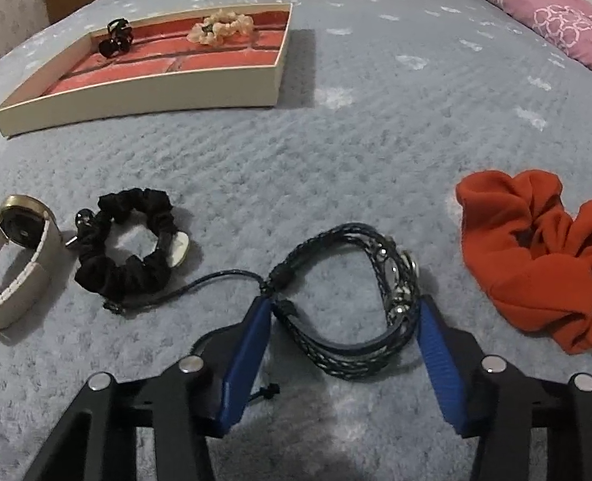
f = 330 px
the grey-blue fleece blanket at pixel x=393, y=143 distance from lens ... 21 centimeters
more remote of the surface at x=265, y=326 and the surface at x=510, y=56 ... the surface at x=510, y=56
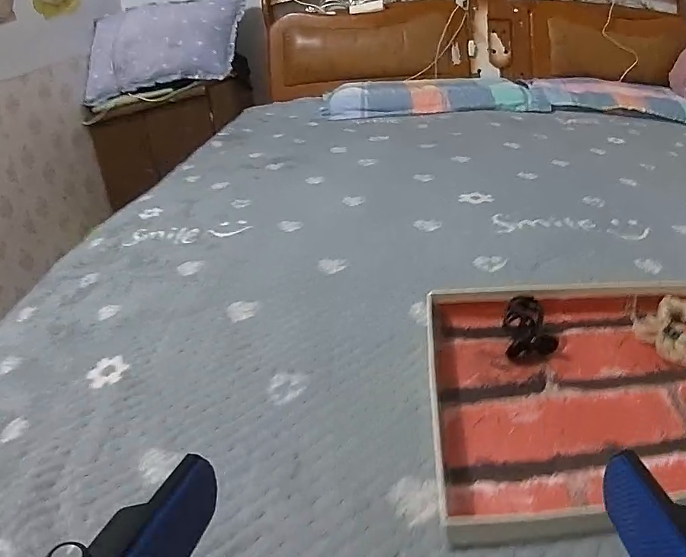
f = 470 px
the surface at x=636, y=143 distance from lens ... 98 centimeters
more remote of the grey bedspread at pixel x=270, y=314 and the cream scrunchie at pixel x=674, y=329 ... the grey bedspread
